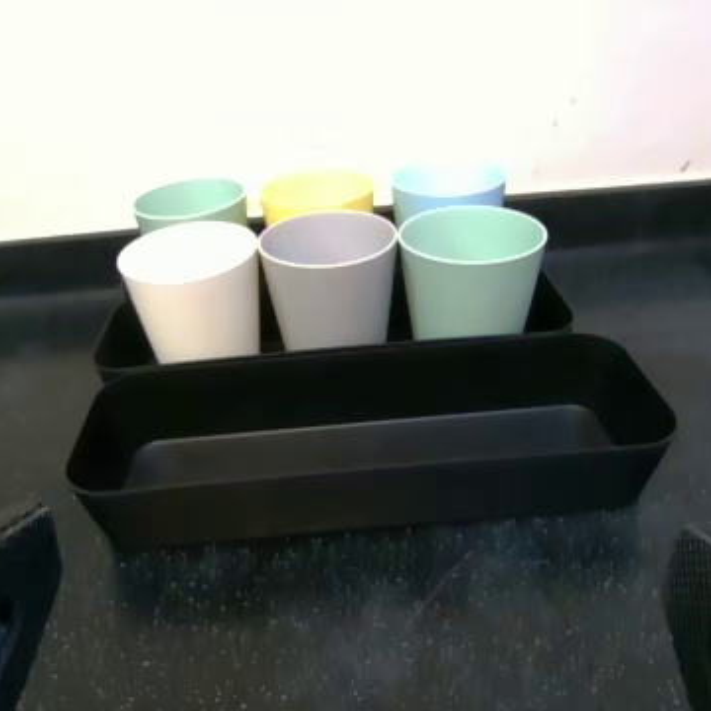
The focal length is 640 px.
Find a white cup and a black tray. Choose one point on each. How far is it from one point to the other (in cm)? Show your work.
White cup: pixel (212, 307), depth ~ 33.6 cm
Black tray: pixel (492, 427), depth ~ 33.5 cm
Difference in the image plane ~ 16.0 cm
Depth difference = 33.6 - 33.5 = 0.1 cm
Straight-line distance = sqrt(difference in the image plane**2 + depth difference**2) = sqrt(16.0**2 + 0.1**2) = 16.0 cm
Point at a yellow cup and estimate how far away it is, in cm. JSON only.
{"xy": [326, 184], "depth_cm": 44.4}
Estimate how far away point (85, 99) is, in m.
0.449
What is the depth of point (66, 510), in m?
0.311
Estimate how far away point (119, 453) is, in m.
0.333
